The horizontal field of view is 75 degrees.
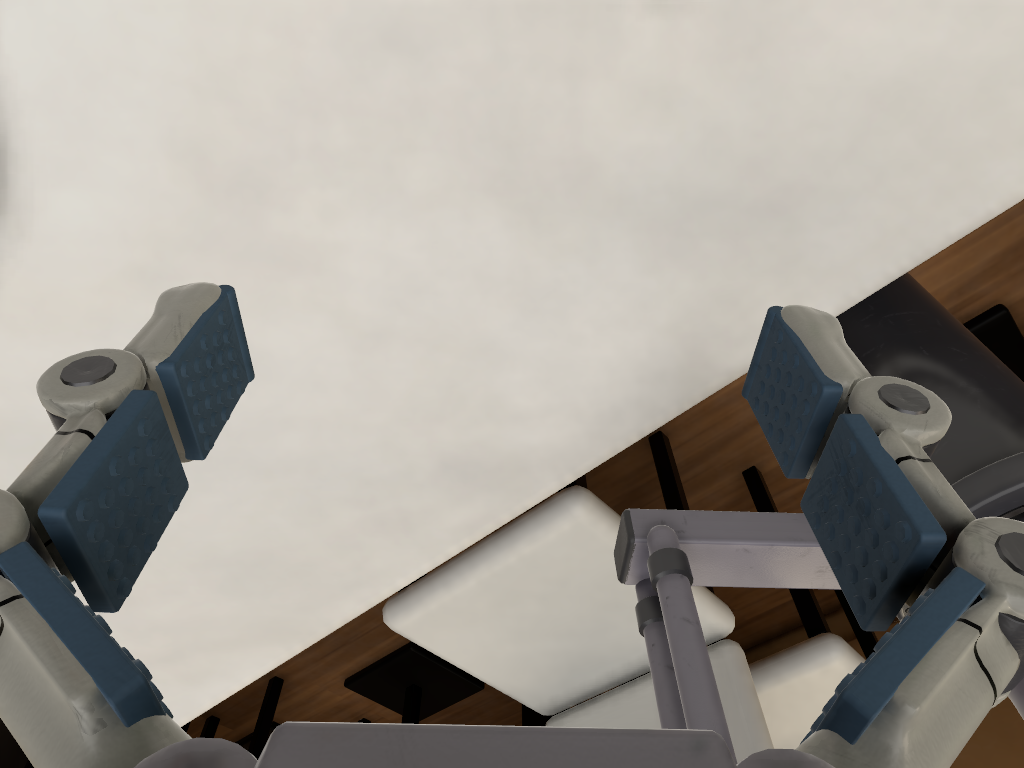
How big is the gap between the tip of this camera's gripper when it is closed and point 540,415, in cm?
36.1

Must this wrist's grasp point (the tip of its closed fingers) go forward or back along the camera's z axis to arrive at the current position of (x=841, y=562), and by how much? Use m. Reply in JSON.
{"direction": "back", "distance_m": 0.034}

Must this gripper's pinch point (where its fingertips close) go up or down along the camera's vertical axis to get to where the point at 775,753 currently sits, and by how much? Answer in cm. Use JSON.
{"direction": "down", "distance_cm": 4.5}

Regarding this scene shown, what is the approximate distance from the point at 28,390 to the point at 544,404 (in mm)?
376

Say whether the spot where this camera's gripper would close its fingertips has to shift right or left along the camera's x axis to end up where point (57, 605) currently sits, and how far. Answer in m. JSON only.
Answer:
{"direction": "left", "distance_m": 0.048}

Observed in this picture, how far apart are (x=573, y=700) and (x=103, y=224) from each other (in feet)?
3.707

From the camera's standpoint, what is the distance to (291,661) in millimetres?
2045

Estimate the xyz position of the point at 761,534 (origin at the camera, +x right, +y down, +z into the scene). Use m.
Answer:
(0.149, 0.090, 0.396)

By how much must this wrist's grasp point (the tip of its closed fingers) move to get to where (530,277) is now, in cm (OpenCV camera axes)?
(1.4, -5.9, 29.0)

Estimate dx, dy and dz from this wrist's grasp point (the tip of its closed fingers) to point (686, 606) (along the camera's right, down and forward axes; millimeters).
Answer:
(92, 125, 203)

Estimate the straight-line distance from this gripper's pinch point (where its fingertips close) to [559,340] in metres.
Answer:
0.321

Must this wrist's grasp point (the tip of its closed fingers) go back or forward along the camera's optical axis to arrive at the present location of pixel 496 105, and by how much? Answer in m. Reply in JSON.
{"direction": "forward", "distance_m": 0.226}

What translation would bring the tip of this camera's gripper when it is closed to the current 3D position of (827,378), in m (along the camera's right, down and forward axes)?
(0.056, 0.009, -0.026)

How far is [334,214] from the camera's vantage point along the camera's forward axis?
0.403 metres

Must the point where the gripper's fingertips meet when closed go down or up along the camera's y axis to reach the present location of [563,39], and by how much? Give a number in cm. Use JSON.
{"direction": "up", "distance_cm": 17.1}

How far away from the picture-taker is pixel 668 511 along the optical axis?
407 mm

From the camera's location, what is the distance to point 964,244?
122.8 centimetres

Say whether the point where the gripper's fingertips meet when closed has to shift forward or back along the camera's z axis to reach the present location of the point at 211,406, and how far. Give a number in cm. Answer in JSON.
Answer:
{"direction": "back", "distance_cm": 1.8}

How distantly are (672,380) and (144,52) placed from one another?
37.8 centimetres

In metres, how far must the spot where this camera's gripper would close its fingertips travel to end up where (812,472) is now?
0.066
